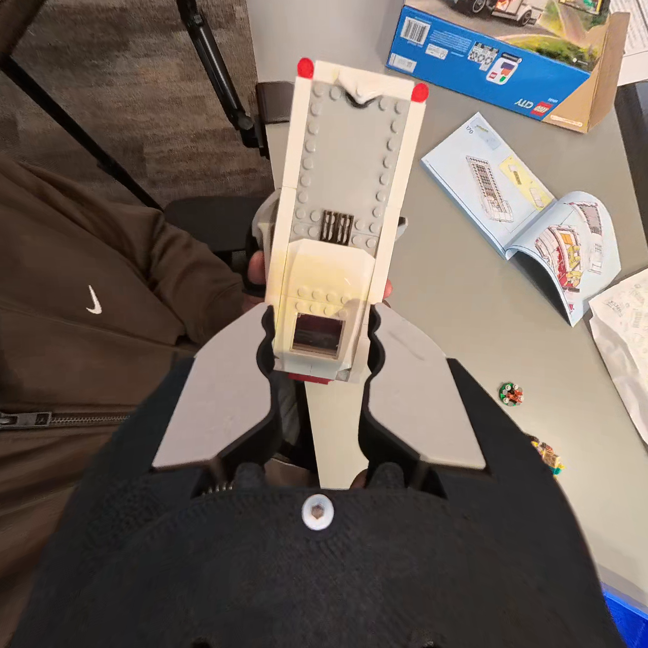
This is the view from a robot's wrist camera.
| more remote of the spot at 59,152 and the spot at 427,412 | the spot at 59,152 |
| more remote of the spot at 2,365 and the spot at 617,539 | the spot at 617,539 |
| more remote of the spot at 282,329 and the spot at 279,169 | the spot at 279,169 |
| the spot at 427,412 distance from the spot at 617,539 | 58.2 cm |
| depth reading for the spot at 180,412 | 7.3 cm |
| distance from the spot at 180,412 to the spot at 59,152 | 177.1 cm |
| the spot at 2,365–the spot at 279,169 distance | 36.2 cm |
